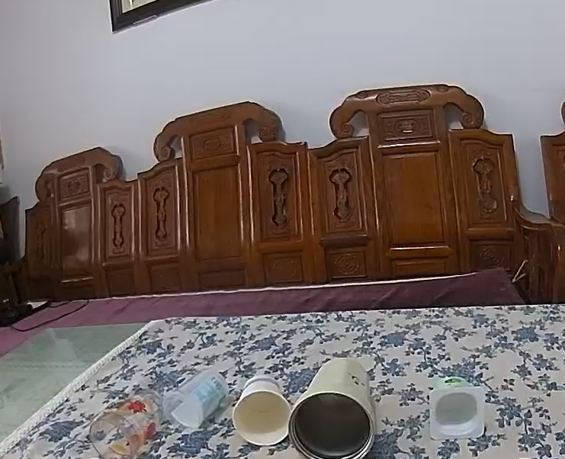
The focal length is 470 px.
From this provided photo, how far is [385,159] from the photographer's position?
1565 millimetres

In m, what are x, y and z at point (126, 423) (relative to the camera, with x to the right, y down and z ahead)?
(-0.193, 0.225, 0.509)

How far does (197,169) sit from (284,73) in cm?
48.8

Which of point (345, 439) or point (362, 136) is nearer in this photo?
point (345, 439)

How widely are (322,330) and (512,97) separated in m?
1.147

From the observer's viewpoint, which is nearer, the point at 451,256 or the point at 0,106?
the point at 451,256

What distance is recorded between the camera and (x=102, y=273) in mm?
1899

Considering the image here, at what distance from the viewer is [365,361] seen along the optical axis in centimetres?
70.3

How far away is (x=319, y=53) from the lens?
1.641 m

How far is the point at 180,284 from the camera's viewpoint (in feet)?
5.795

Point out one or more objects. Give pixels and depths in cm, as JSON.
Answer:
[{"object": "large cup", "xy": [334, 411], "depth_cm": 50.0}]

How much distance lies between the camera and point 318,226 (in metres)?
1.620

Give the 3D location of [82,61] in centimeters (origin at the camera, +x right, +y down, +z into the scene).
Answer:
(-90.3, -81.1, 193.3)

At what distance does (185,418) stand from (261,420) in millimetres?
124

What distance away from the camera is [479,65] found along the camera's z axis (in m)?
1.475

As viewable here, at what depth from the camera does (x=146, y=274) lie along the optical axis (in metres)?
1.822

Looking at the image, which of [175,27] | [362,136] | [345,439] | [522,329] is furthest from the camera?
[175,27]

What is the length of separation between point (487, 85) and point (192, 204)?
1.159 meters
